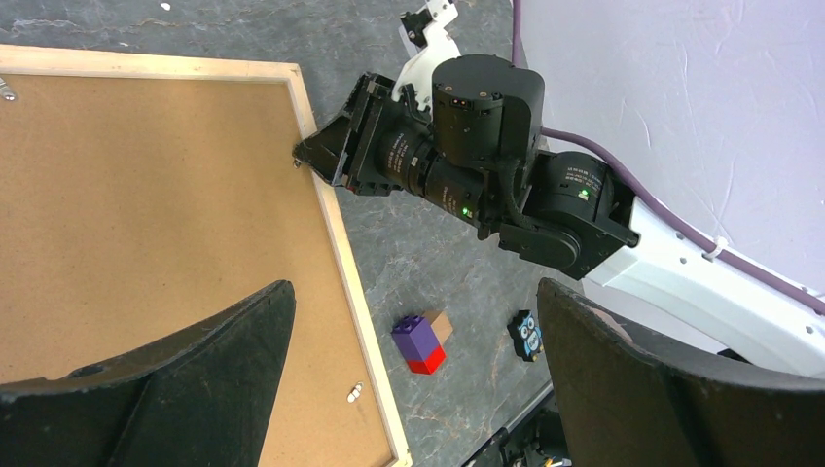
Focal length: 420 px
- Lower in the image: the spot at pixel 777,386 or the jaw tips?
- The spot at pixel 777,386.
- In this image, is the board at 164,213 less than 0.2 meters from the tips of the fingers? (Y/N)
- N.
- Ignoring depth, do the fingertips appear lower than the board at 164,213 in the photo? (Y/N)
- Y.
